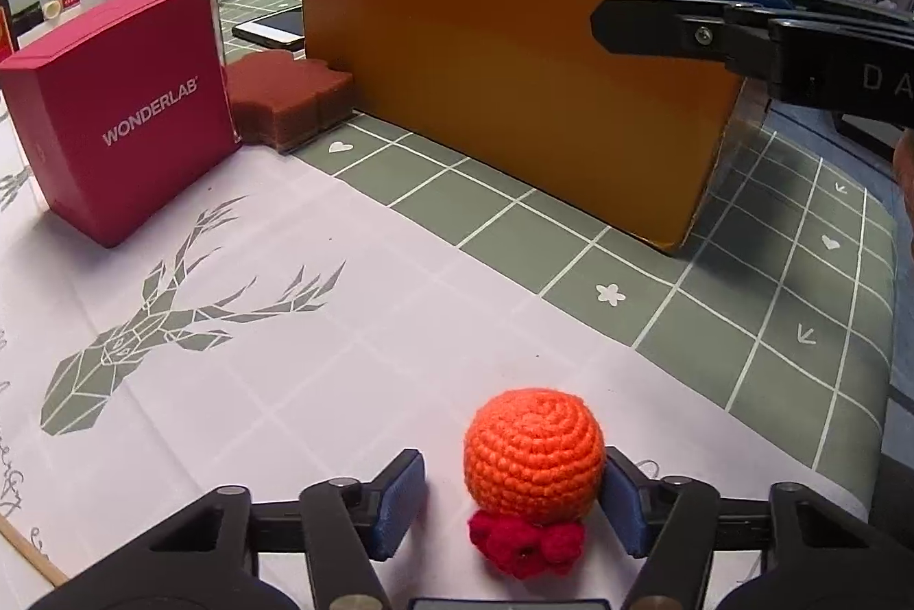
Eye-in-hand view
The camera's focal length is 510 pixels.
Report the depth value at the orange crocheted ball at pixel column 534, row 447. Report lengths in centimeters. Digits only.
12.1
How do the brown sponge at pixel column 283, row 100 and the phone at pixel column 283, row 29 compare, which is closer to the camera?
brown sponge
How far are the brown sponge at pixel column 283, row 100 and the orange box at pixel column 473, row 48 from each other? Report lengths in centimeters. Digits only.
12.2
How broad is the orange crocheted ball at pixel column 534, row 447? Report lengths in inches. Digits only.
1.4
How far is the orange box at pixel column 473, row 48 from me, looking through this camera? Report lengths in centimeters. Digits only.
24.6
